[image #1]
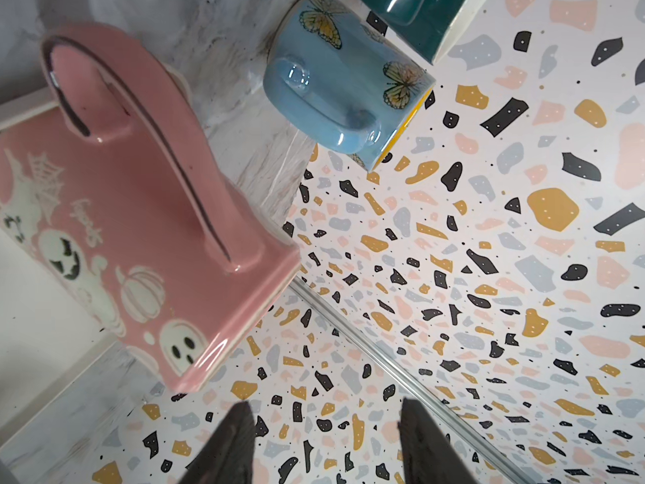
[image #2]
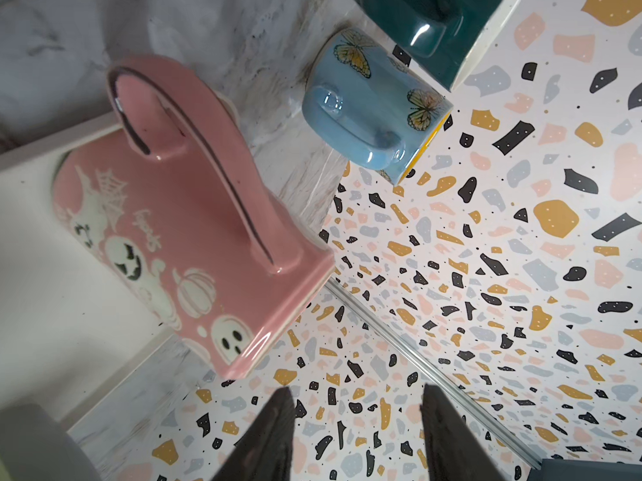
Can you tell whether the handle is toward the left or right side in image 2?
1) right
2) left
2) left
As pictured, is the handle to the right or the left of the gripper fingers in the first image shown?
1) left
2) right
1) left
